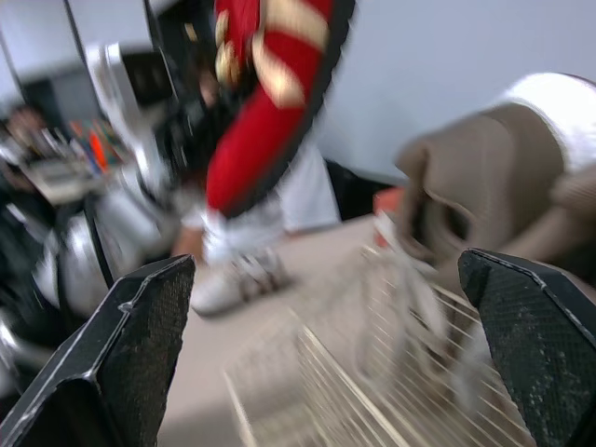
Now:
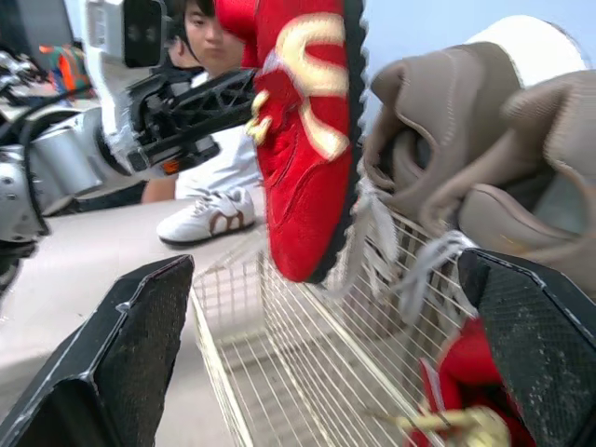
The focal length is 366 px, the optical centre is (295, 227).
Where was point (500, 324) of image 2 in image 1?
on the gripper
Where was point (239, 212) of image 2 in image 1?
[270, 275]
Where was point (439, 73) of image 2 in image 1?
[468, 146]
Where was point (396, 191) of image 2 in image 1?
[437, 263]
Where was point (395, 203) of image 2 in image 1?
[439, 278]
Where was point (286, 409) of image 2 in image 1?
out of view
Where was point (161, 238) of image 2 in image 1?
[195, 310]
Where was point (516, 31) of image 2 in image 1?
[543, 91]
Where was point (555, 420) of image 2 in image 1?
on the gripper
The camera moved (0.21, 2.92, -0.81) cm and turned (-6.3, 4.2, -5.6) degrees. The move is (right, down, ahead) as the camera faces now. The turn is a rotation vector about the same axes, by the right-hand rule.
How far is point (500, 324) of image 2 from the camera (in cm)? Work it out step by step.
Same point in image 1: it moves with the camera, so can't triangulate
Estimated depth ~ 8.3 cm
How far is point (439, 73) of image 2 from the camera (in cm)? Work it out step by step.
Same point in image 1: (468, 146)
Lens distortion: small
Corrected for the turn = (468, 146) rotated by (6.3, -4.2, 5.6) degrees = (449, 122)
Parallax in y = 122 - 73 = 49 px
Pixels from centre = 122 - 227 = -105 px
Depth = (focal length * move down - pixels from centre * move ahead) / parallax = (366 * 2.92 - (-105) * (-0.81)) / 49 = (1068.72 - 85.05) / 49 = 983.67 / 49 = 20.1 cm
